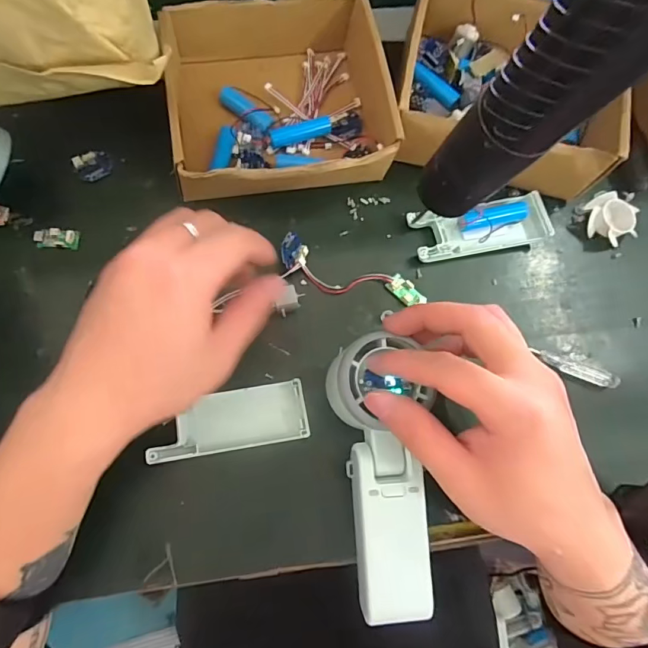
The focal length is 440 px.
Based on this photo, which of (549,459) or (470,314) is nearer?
(549,459)

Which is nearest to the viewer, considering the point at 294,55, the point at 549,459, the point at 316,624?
the point at 549,459

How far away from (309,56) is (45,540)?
402 mm

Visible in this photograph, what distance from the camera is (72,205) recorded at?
1.057 ft

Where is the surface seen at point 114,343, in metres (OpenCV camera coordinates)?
(-0.096, 0.009, 0.190)

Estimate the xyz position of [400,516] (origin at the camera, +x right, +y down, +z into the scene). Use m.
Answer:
(0.043, 0.114, 0.268)

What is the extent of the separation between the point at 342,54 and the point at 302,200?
0.148 metres

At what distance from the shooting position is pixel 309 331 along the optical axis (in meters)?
0.325

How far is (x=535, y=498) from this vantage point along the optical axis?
22.0cm

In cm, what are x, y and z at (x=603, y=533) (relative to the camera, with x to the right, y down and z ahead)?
(13.8, 10.5, 24.0)

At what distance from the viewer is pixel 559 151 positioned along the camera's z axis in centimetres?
34.5

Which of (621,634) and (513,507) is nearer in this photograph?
(513,507)

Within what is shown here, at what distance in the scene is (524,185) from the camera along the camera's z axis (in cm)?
37.1

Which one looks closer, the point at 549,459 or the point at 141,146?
the point at 549,459

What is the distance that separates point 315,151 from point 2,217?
250 millimetres

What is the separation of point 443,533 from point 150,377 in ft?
0.719

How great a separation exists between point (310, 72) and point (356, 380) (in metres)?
0.277

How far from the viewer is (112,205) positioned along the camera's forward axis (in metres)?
0.326

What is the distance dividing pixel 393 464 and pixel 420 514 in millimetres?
32

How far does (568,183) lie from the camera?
35.9 cm

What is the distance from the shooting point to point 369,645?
42.6 centimetres

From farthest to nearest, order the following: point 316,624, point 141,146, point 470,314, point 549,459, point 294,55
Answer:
point 316,624
point 294,55
point 141,146
point 470,314
point 549,459

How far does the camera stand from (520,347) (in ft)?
0.790
